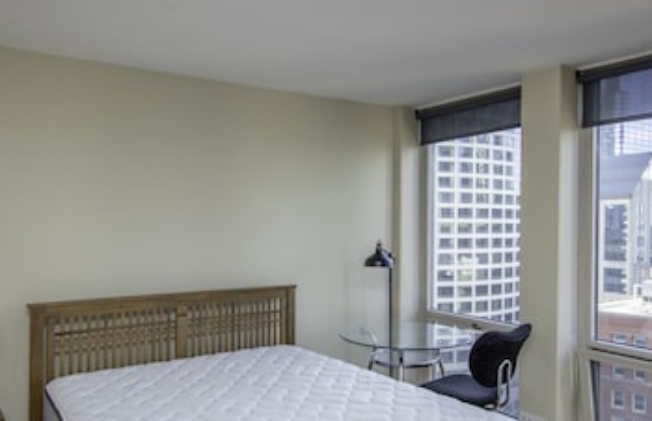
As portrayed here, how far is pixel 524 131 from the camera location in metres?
3.83

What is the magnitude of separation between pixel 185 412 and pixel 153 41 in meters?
2.00

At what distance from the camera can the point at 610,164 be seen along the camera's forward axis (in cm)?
364

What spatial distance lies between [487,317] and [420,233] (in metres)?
0.97

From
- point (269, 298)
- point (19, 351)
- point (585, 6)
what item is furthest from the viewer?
point (269, 298)

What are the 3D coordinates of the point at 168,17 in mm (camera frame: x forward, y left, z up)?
(2911, 765, 941)

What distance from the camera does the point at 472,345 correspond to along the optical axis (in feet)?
11.7

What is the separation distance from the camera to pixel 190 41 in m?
3.28

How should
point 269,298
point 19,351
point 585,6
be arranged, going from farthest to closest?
point 269,298 → point 19,351 → point 585,6

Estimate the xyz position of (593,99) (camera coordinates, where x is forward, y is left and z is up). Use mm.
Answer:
(3645, -1713, 704)

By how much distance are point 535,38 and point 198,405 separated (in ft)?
8.54

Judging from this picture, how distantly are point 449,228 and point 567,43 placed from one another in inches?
78.7

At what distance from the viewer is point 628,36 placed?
305 cm

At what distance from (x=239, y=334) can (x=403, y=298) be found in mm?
1502

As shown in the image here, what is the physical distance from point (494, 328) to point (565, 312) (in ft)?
2.48

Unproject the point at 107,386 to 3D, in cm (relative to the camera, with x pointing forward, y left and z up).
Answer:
(313, 118, -95)

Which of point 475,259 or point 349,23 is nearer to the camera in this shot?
point 349,23

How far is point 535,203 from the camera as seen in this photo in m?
3.75

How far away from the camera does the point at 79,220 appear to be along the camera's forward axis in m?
3.64

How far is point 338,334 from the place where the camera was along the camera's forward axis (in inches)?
184

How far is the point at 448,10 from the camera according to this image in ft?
8.98

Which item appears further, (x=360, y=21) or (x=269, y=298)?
(x=269, y=298)

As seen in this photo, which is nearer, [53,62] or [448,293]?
[53,62]
